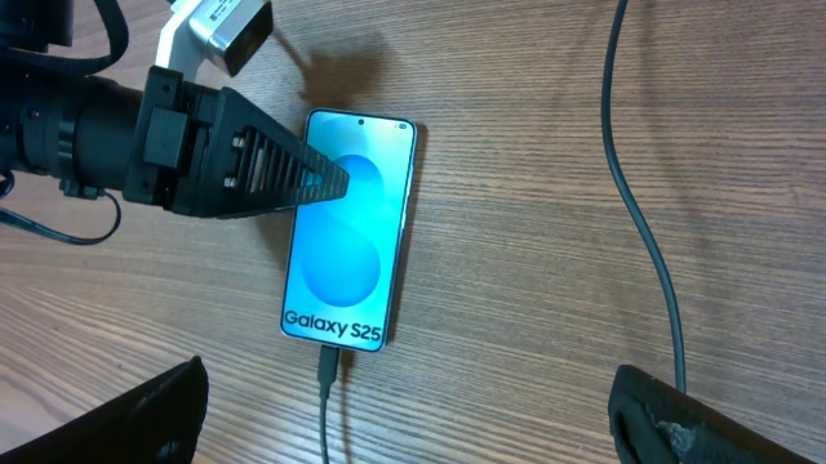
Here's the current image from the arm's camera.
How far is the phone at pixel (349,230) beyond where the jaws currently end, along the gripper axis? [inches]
~6.5 inches.
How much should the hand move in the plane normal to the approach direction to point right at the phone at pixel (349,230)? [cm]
3.8 centimeters left, 3.7 centimeters down.
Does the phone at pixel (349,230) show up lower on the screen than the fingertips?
No.
